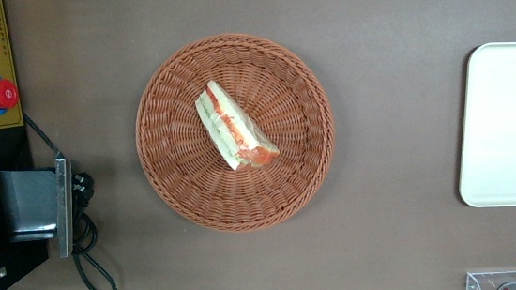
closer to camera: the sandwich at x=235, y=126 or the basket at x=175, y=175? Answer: the sandwich
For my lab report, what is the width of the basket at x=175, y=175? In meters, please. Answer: 0.292 meters
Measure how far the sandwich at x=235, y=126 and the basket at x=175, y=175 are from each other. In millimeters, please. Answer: 158 millimeters
